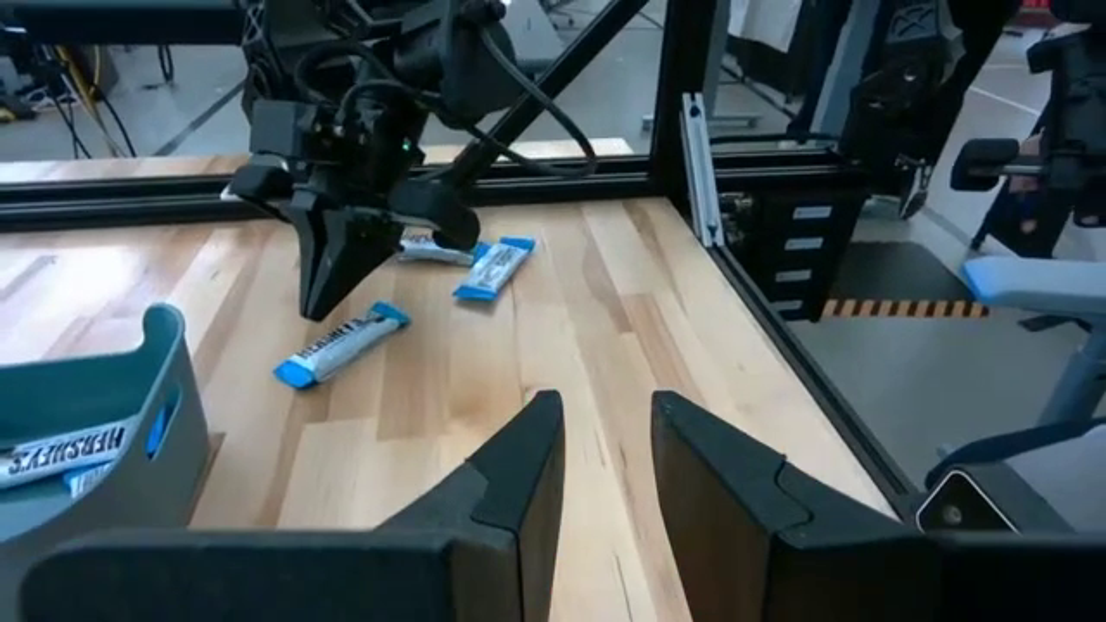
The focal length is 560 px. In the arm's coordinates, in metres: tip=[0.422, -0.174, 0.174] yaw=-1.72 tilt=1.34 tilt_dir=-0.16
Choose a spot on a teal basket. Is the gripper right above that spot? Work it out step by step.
Teal basket: pixel (75, 394)
Where the gripper would land: below the image
Gap right in the image ≈ -0.270 m
Gap up in the image ≈ 0.149 m
Image right, in the arm's axes = (cos(yaw), sin(yaw)) = (cos(-1.72), sin(-1.72)) = (-0.149, -0.989)
Image up, in the arm's axes = (-sin(yaw), cos(yaw)) = (0.989, -0.149)
Move = gap right · image right + gap up · image up = -0.270 · (-0.149, -0.989) + 0.149 · (0.989, -0.149) = (0.188, 0.245) m
Goal = tip + move = (0.422, -0.174) + (0.188, 0.245) = (0.610, 0.071) m
Distance to move = √(0.188² + 0.245²) = 0.309 m
Lined up (within 0.02 m)? 0.309 ≥ 0.02, so no
